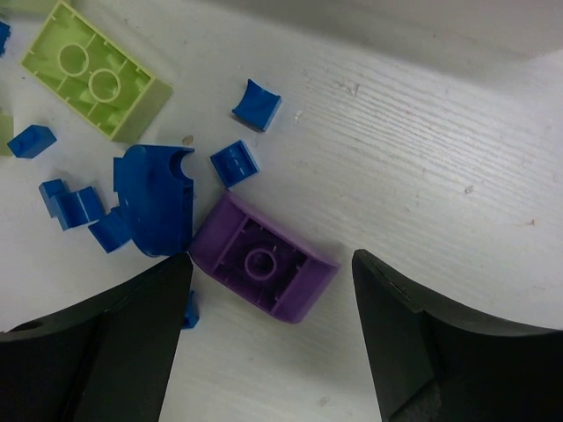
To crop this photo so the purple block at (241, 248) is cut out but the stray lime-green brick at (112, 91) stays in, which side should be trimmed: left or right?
right
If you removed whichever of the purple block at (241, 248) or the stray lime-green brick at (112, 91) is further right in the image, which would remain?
the stray lime-green brick
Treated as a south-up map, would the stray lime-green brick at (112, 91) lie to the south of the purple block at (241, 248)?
yes
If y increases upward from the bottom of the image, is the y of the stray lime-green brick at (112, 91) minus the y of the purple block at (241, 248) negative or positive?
positive
